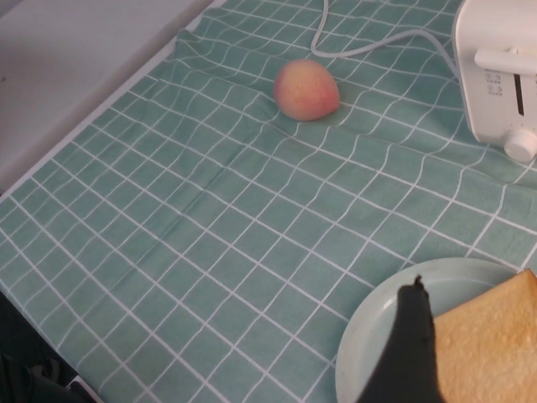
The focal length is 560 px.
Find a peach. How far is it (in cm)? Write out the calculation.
Position in the image: (305, 87)
Edges: (295, 59), (314, 119)
Span in pixels = √((314 − 295)² + (119 − 59)²) = 63 px
Real span ≈ 7.5 cm
Depth = focal length × real span / span in pixels = 560 × 7.5 / 63 = 66.7 cm
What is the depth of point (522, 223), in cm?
51.1
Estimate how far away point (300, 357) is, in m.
0.510
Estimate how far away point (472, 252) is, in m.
0.514
